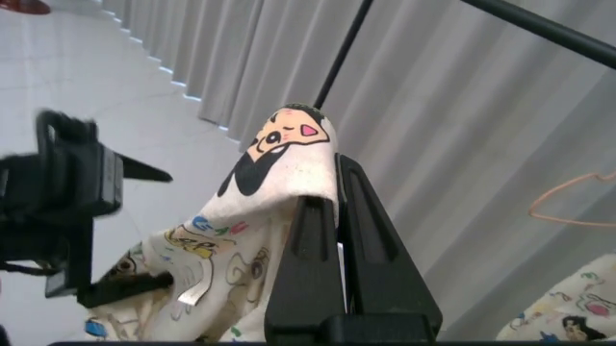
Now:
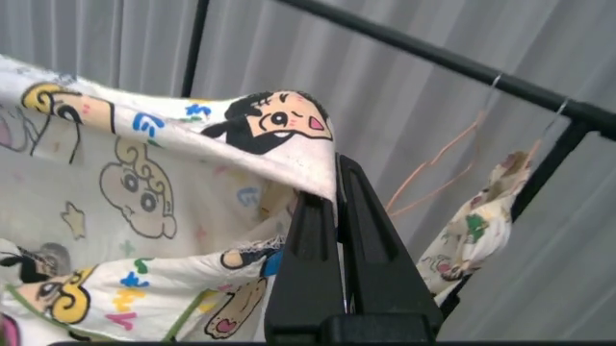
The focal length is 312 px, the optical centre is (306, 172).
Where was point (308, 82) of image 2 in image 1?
[434, 85]
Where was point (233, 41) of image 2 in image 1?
[365, 33]
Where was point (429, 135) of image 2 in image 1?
[568, 162]
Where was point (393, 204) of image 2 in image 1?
[502, 226]
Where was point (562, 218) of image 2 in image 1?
out of view
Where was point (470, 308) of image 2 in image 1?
out of view
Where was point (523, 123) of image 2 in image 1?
out of view
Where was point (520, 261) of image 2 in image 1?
out of view
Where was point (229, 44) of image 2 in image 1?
[360, 35]
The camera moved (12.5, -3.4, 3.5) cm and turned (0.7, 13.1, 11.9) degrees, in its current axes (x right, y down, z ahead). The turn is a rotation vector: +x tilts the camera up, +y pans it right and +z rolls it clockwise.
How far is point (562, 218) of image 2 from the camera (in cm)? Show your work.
Match in image 1: out of view, so can't triangulate
Estimated depth ≈ 98.0 cm
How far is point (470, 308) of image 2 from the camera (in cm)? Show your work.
Match in image 1: out of view, so can't triangulate
Estimated depth ≈ 116.4 cm
